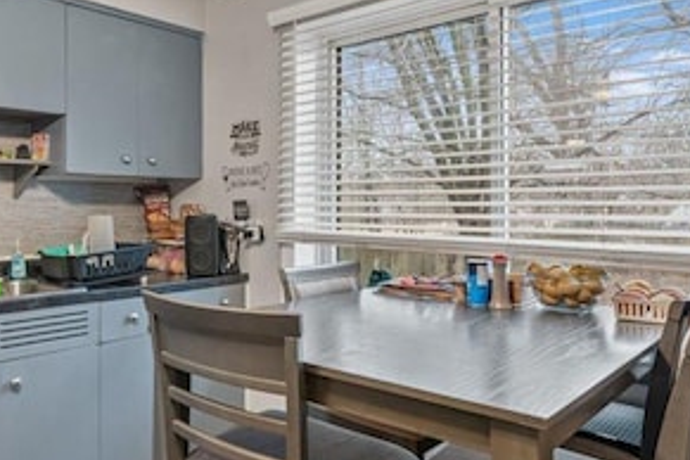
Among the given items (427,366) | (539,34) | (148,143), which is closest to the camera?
(427,366)

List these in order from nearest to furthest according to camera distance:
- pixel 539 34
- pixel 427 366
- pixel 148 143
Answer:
pixel 427 366 → pixel 539 34 → pixel 148 143

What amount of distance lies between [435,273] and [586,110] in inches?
31.2

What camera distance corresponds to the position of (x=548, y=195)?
234cm

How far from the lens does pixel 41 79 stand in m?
2.40

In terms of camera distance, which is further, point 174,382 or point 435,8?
point 435,8

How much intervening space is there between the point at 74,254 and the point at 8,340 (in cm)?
48

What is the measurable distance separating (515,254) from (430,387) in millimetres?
1332

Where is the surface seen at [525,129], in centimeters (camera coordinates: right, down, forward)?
(60, -36, 239)

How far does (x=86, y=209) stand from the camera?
2.92 meters

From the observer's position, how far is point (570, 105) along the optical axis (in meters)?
2.30

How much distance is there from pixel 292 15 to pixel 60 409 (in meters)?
2.00

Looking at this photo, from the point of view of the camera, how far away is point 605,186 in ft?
7.33

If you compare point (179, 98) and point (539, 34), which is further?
point (179, 98)

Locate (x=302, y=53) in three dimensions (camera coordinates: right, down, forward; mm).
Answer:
(-227, -847, 2928)

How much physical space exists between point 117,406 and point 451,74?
189 cm

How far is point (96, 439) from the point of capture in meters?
2.29

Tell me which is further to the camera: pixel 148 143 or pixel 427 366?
pixel 148 143

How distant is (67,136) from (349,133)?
4.22ft

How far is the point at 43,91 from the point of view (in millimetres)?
2417

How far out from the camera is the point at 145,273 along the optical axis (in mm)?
2839

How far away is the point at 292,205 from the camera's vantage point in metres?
2.96

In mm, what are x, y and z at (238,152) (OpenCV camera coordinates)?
(-574, -404, 3132)
